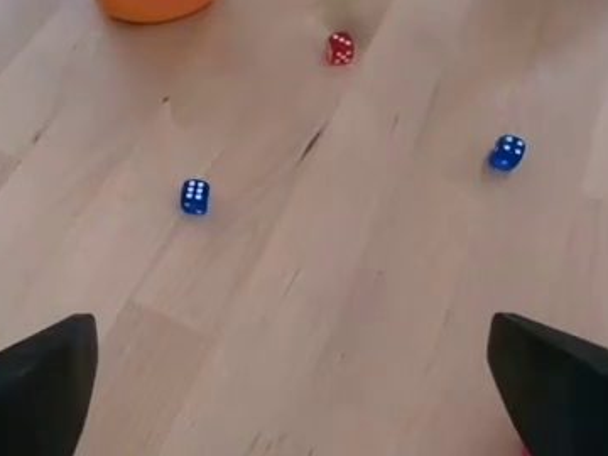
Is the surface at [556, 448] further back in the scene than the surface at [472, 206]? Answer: no
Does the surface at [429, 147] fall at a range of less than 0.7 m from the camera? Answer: yes
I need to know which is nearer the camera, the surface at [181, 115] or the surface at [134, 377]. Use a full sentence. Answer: Comparing the surface at [181, 115] and the surface at [134, 377], the smaller distance from the camera belongs to the surface at [134, 377].
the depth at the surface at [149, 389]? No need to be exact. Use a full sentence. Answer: From where the picture was taken, the surface at [149, 389] is about 0.24 m away.
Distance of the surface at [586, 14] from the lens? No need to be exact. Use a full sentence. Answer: The estimated depth of the surface at [586, 14] from the camera is 0.39 m.
